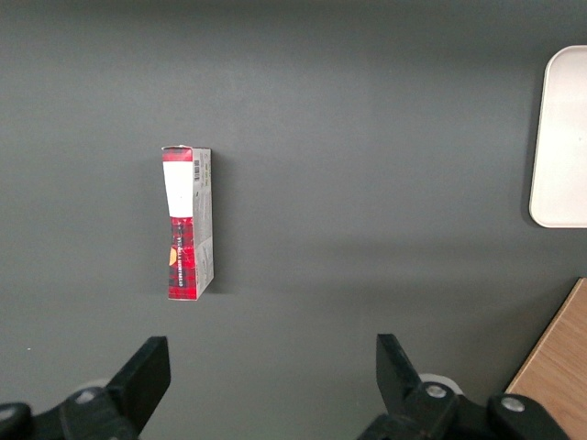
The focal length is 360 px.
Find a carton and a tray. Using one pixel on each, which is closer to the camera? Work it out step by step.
Carton: pixel (188, 223), depth: about 45.1 cm
Tray: pixel (561, 137), depth: about 52.3 cm
Comparison: 45.1 < 52.3
Answer: carton
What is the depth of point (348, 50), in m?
0.501
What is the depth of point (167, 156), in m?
0.453
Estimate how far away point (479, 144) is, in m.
0.526
